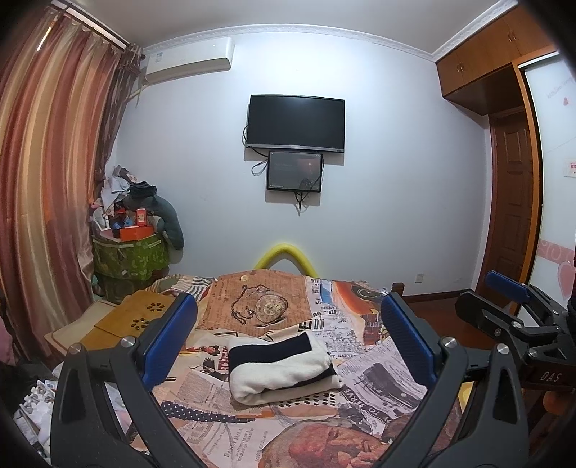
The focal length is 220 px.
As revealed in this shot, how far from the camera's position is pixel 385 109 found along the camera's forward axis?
1.550 m

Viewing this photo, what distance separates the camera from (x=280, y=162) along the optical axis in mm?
1550

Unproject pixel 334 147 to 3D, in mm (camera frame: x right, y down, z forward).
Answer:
(340, -630, 1542)

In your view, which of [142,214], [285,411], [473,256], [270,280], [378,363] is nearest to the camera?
[285,411]

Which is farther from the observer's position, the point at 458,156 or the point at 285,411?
the point at 458,156

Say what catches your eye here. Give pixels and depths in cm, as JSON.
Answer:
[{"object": "newspaper-print bedspread", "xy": [360, 389], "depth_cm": 37.7}]

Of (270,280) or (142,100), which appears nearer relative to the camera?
(270,280)

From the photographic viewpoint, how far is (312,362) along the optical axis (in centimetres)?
36.9

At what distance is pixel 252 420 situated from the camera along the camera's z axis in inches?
11.49

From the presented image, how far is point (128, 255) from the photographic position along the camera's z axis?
1.262 metres

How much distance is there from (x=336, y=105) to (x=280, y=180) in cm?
74.8

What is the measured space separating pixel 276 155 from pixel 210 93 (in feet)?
2.750

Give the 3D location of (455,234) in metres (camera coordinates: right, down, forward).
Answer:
(1.654, 0.017, 1.745)

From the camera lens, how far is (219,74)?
148.8cm

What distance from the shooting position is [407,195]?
66.13 inches

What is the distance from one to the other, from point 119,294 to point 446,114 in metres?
3.398

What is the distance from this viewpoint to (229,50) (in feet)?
4.436

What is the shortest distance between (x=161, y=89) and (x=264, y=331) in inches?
84.82
